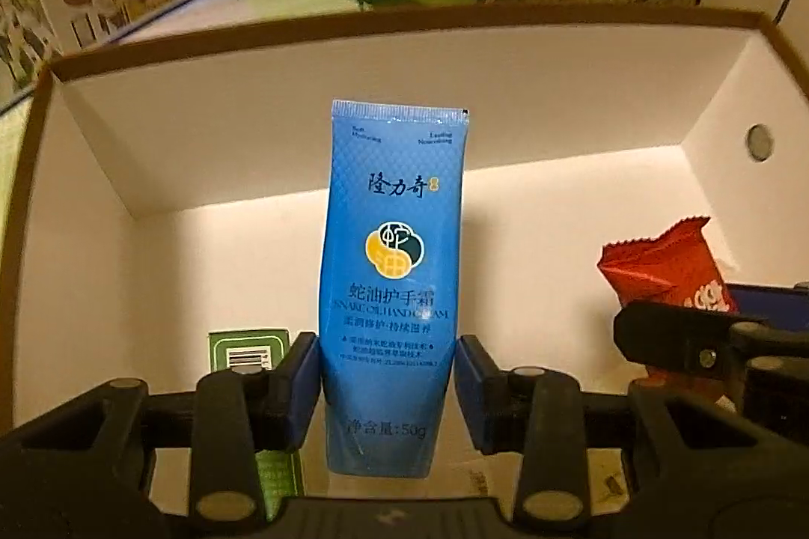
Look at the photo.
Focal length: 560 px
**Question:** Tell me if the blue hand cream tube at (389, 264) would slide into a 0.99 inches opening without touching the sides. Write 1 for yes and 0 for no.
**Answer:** 0

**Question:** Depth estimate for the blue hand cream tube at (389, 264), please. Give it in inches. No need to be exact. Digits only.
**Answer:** 6

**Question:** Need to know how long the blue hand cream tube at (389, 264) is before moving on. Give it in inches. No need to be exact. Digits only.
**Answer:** 4

